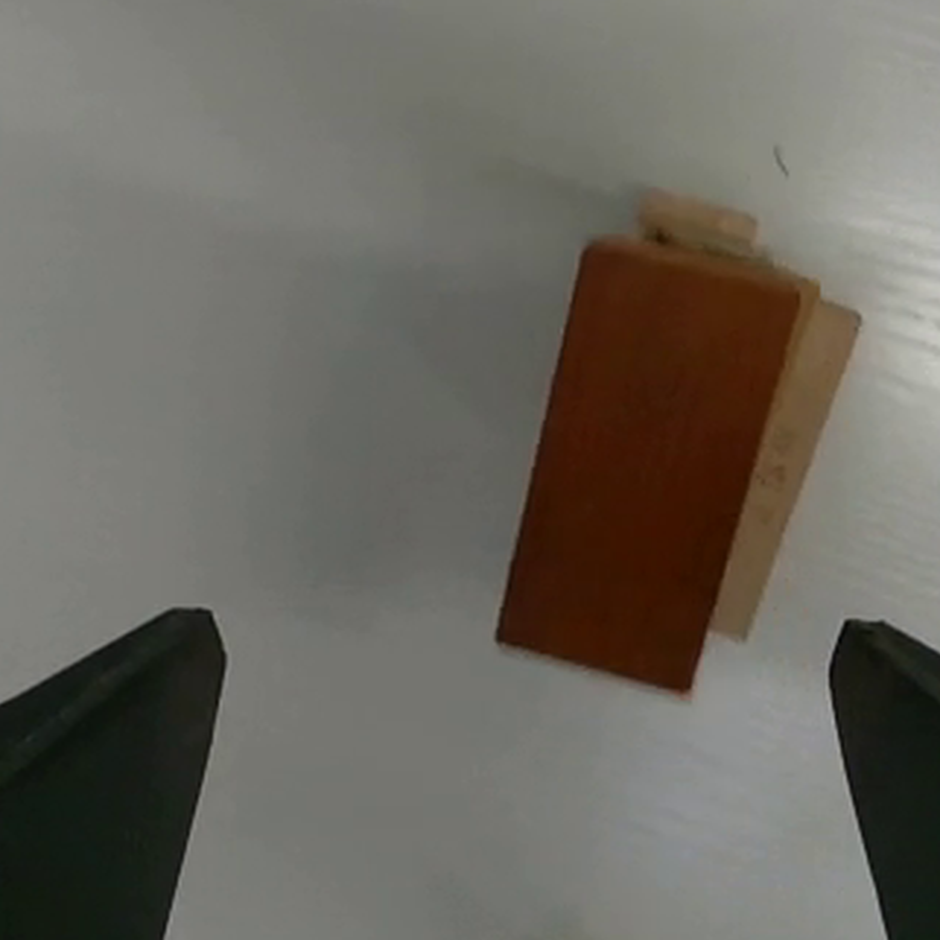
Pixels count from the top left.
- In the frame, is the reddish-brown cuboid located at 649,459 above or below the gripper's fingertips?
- Above.
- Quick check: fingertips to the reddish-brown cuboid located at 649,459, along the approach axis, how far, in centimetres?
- 2.5 cm.
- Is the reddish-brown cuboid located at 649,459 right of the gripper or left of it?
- Right.
